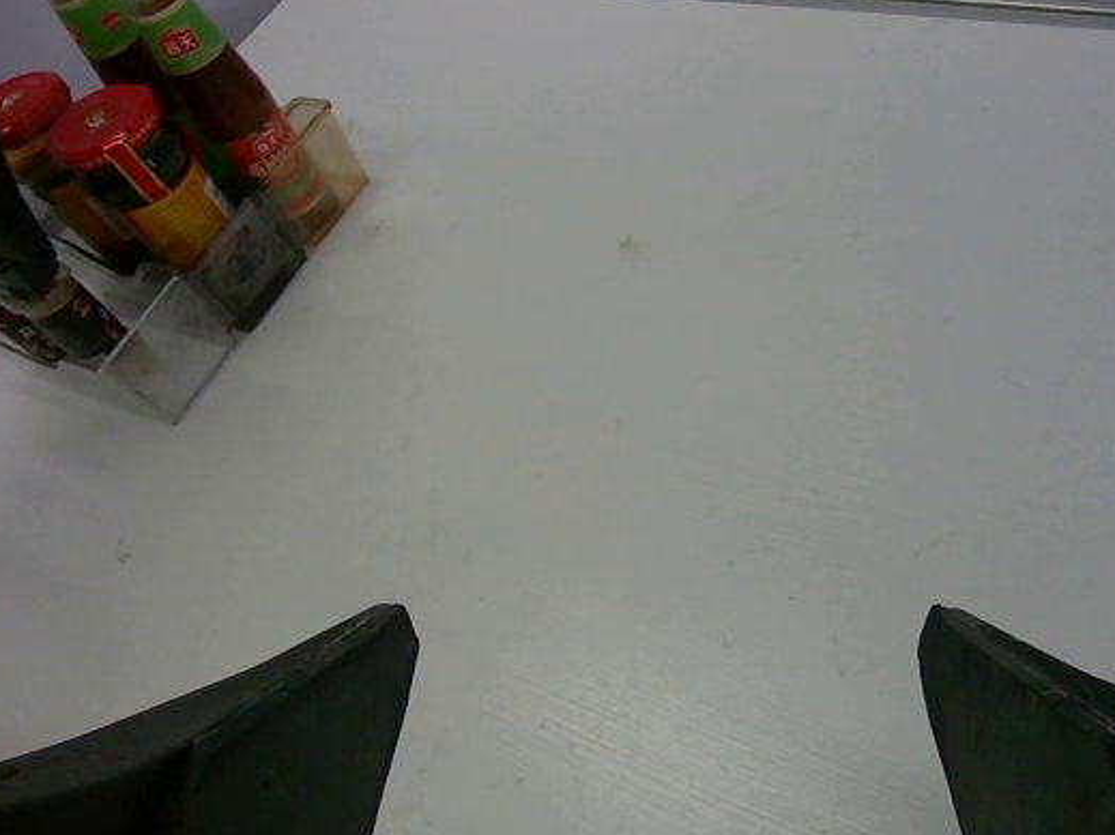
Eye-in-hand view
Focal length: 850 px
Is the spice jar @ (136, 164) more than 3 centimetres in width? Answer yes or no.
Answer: yes
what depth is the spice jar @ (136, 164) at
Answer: 46.9 centimetres
